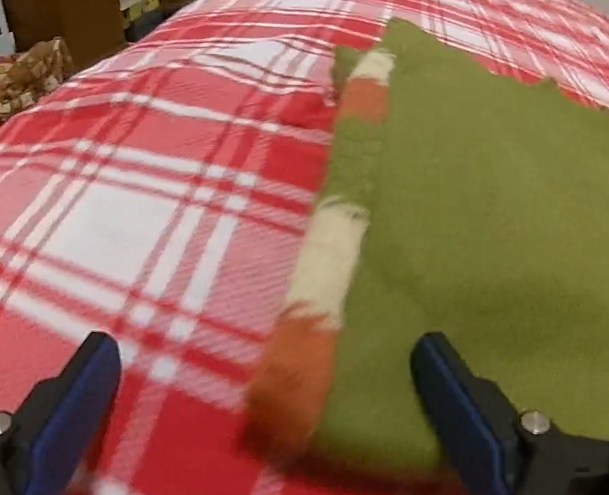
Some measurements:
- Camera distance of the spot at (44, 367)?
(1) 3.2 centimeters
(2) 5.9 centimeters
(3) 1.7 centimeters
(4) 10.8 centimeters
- 4
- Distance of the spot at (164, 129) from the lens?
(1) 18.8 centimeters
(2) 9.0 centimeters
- 1
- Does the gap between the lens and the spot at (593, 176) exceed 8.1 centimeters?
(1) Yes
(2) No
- 1
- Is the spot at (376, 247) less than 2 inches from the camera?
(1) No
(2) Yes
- 1
